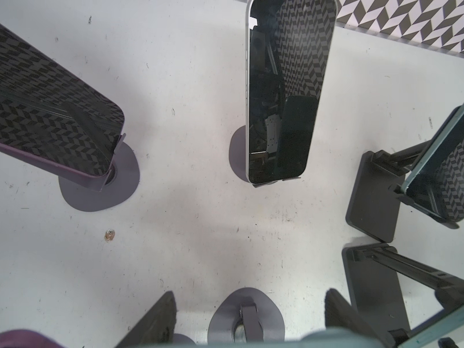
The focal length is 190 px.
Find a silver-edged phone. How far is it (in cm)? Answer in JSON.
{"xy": [284, 99], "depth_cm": 18.1}
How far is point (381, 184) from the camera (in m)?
0.292
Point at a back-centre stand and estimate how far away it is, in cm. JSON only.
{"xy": [237, 153], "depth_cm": 27.2}
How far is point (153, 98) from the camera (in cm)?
27.1
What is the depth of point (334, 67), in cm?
34.7
